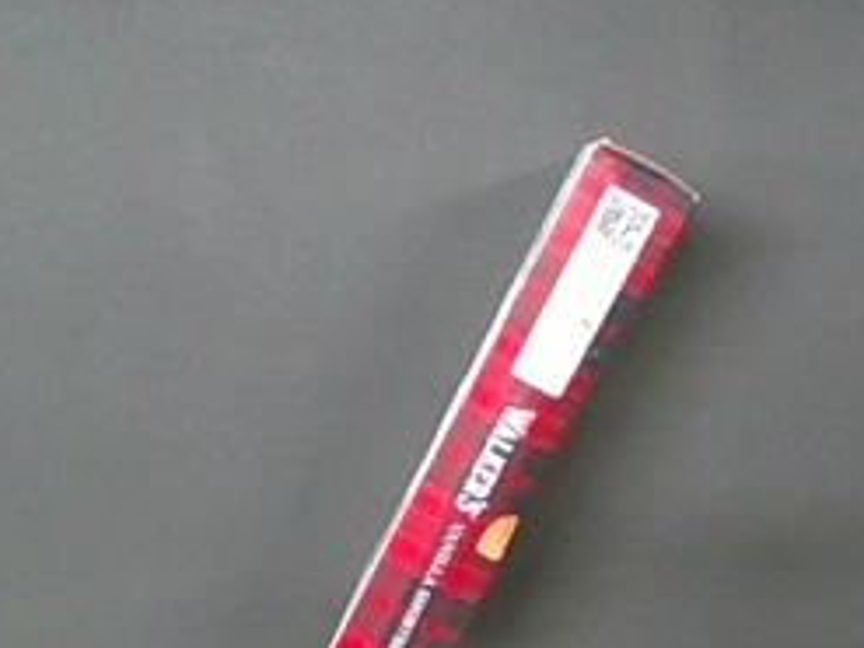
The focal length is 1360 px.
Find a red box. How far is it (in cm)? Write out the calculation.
Pixel: (617, 222)
Opposite edges: (451, 399), (550, 452)
Size in the image = √((550 − 451)² + (452 − 399)²) = 112 px
Physical size ≈ 3.9 cm
Depth = focal length × physical size ÷ size in the image = 1360 × 3.9 ÷ 112 = 47.4 cm
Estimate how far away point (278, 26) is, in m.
0.527
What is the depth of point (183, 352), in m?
0.545
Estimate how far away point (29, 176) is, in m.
0.535
